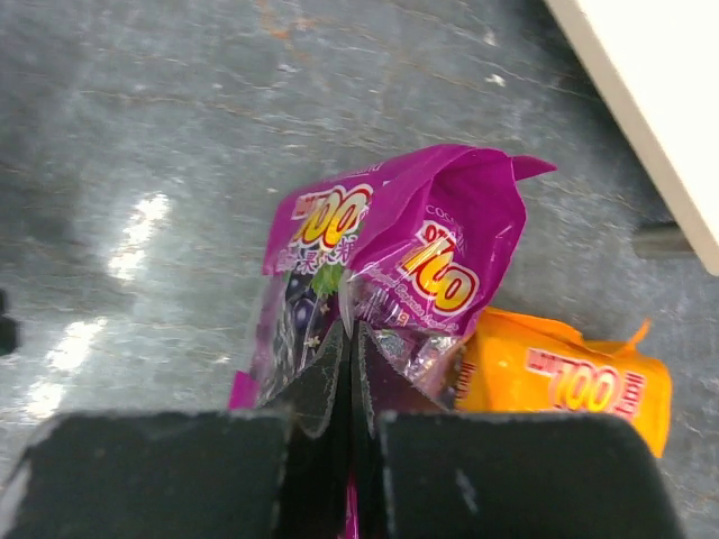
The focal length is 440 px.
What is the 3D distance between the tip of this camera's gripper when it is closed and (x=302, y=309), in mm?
23

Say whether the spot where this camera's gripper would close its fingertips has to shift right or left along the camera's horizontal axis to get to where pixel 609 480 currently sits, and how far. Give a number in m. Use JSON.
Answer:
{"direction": "right", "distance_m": 0.020}

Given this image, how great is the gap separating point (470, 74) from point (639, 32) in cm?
8.8

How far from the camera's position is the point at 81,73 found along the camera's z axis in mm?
222

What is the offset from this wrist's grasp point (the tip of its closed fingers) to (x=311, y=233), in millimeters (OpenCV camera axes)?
(-17, -36, 31)

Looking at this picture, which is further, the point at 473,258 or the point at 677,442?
the point at 677,442

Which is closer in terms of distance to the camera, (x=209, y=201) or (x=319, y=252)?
(x=319, y=252)

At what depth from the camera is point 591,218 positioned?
0.29 metres

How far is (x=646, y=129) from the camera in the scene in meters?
0.22

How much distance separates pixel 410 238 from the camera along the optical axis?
0.15m

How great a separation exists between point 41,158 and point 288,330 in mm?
163

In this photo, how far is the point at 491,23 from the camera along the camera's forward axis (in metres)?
0.27

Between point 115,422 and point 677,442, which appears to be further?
point 677,442

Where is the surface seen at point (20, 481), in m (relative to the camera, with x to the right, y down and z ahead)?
(-0.024, 0.015, 0.031)

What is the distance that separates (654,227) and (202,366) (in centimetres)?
29.3

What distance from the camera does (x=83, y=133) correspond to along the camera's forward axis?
223 millimetres

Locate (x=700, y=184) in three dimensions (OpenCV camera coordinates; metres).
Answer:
(0.176, -0.044, 0.223)

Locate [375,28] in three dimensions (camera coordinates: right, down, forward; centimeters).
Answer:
(1.1, -14.1, 25.4)

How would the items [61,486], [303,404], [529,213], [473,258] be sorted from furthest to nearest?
[529,213], [473,258], [303,404], [61,486]

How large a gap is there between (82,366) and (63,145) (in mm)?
114

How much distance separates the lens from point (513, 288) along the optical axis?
0.901ft

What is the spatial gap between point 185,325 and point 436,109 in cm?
18.9

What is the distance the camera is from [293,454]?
3.8cm

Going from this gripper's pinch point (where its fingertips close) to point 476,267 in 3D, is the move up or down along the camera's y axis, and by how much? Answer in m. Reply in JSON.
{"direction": "up", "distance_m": 0.022}

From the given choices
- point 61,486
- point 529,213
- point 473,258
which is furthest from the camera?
point 529,213

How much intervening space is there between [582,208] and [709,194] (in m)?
0.07

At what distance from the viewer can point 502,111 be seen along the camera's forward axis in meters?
0.27
